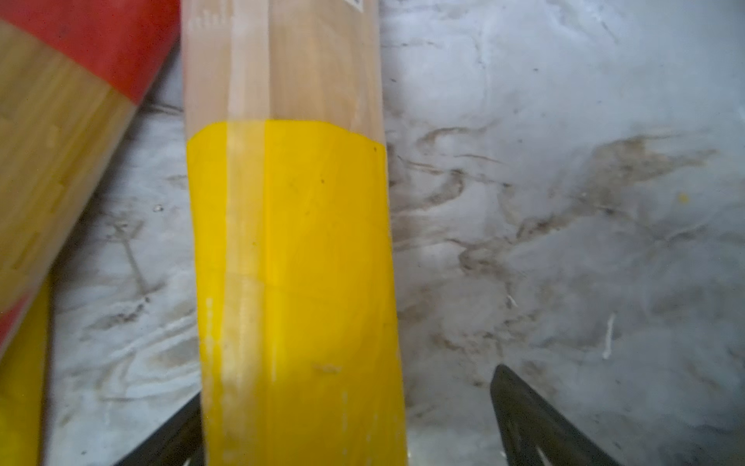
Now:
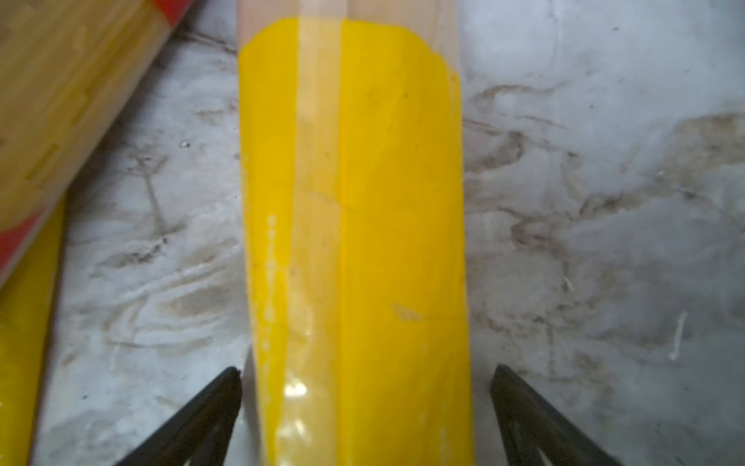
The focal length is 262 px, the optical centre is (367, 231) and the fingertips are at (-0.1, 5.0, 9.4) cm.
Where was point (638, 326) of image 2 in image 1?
[575, 331]
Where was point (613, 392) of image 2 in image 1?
[557, 392]
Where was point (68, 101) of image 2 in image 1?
[46, 192]
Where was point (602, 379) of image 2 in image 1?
[546, 382]
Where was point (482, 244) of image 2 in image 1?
[434, 273]
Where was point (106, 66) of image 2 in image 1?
[81, 153]
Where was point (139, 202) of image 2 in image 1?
[120, 266]
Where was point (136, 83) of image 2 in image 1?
[109, 158]
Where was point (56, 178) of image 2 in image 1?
[40, 261]
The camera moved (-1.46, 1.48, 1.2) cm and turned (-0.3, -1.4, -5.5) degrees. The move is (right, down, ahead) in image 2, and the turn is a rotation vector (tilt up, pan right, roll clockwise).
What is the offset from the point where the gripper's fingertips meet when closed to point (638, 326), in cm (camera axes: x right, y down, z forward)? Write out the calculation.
In image 1: (575, 331)
Lens distortion: small
With the camera's turn undone = (575, 331) rotated by (0.3, 1.4, 5.5) degrees = (574, 351)
Shift in x = 574 - 638 = -64 px
Pixels from centre = 574 - 367 = 207 px
Depth = (focal length * move right - pixels from centre * move ahead) / shift = (262 * (-1.46) - 207 * 1.2) / (-64) = (-382.52 - 248.4) / (-64) = -630.92 / (-64) = 9.9 cm
Right of the camera: about 10.3 cm
Down from the camera: about 3.3 cm
From the fingertips = (right, down, depth) - fingertips = (10.3, 3.3, 9.9) - (-0.1, 5.0, 9.4) = (10.4, -1.7, 0.5) cm
Between the fingers? no
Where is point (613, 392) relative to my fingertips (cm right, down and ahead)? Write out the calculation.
In image 1: (557, 392)
Lens distortion: small
With the camera's turn undone = (557, 392) rotated by (0.3, 1.4, 5.5) degrees = (550, 411)
Shift in x = 550 - 613 = -63 px
Pixels from centre = 550 - 367 = 183 px
Depth = (focal length * move right - pixels from centre * move ahead) / shift = (262 * (-1.46) - 183 * 1.2) / (-63) = (-382.52 - 219.6) / (-63) = -602.12 / (-63) = 9.6 cm
Right of the camera: about 9.1 cm
Down from the camera: about 5.5 cm
From the fingertips = (right, down, depth) - fingertips = (9.1, 5.5, 9.6) - (-0.1, 5.0, 9.4) = (9.2, 0.5, 0.2) cm
Between the fingers? no
